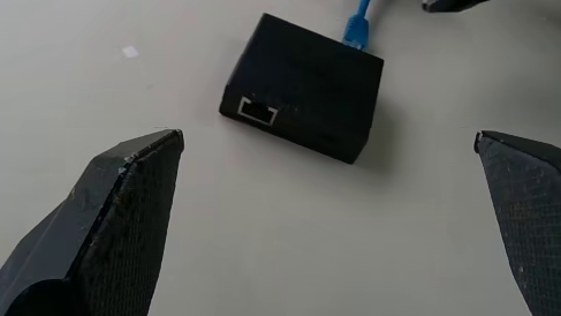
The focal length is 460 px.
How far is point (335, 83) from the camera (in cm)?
18.5
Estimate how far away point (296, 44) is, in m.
0.19
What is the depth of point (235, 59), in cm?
20.3
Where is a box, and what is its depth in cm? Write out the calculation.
Position in the image: (305, 88)
Endpoints: (237, 61), (372, 114)
Size in the image = sqrt((372 - 237)^2 + (114 - 61)^2) = 145 px
Real size ≈ 5.7 cm
Depth = focal length * real size / size in the image = 460 * 5.7 / 145 = 18.1 cm
